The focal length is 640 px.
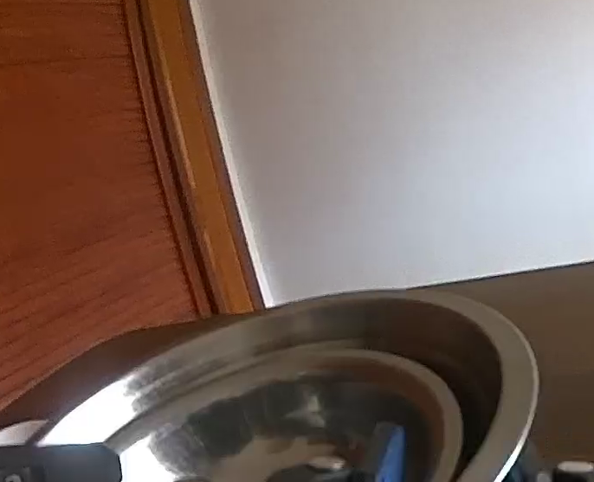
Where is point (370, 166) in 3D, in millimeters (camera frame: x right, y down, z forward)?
(238, -246, 2136)

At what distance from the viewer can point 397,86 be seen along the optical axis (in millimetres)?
2025

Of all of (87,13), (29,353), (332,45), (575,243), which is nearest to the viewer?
(29,353)

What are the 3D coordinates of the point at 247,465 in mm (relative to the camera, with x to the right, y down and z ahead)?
(-16, 65, 183)

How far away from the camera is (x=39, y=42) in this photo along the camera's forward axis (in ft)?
3.741

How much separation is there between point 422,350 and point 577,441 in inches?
4.42

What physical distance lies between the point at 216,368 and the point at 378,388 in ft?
0.202

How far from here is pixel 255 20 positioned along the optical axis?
7.292ft

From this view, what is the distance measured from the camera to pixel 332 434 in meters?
0.173

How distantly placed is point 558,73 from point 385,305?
5.946ft

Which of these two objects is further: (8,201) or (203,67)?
(203,67)

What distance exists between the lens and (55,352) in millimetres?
1104

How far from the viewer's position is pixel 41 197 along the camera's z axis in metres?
1.130

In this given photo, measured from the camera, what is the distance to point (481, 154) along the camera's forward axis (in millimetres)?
1938

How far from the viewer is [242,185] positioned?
241.4cm

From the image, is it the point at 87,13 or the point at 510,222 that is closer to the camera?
the point at 87,13

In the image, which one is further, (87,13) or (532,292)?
(87,13)

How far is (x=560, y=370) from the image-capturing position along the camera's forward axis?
0.295 m

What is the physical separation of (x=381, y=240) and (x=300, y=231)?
314mm

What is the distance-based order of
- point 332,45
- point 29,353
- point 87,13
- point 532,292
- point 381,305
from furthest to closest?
point 332,45, point 87,13, point 29,353, point 532,292, point 381,305

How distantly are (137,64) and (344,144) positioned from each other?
961 mm

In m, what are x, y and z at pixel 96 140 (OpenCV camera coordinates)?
(-0.408, -0.201, 1.251)

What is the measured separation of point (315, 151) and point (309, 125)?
3.74 inches
